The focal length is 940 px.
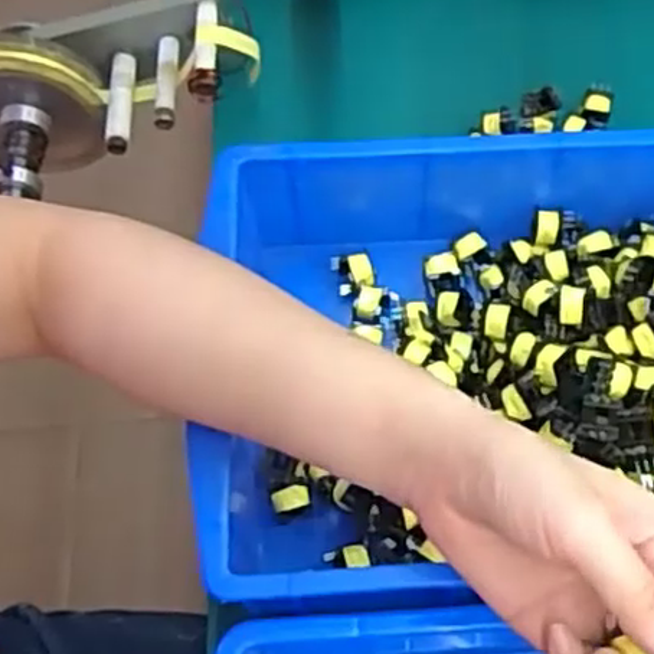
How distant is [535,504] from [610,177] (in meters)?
0.27

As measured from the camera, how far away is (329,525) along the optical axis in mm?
485

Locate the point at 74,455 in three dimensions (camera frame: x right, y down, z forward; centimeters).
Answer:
(-34.3, 17.8, 132.2)

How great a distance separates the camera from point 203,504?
0.41 metres

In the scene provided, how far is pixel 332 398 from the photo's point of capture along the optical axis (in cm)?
36.4

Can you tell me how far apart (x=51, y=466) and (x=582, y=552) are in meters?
1.13

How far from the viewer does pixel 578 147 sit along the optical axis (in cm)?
48.4

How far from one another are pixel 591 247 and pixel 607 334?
0.228ft

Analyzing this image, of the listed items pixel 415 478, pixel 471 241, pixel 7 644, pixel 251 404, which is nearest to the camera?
pixel 415 478

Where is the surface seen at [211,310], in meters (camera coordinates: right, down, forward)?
(-0.046, -0.006, 0.391)

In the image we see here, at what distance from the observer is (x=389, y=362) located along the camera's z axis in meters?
0.37

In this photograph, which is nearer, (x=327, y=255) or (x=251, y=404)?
(x=251, y=404)

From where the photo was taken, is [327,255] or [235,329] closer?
[235,329]

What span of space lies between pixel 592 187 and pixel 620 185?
1.5 centimetres

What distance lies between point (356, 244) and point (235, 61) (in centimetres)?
12.9

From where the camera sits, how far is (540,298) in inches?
18.83

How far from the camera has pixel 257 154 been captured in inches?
19.33

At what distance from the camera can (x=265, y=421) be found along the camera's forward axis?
384 millimetres

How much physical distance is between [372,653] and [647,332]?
0.20 meters

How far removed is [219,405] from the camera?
39.2 centimetres

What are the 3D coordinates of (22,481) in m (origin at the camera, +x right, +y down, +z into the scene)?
(-0.411, 0.212, 1.319)

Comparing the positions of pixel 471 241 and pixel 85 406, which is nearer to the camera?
pixel 471 241

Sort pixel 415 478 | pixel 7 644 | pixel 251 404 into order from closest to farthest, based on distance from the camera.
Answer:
pixel 415 478 < pixel 251 404 < pixel 7 644
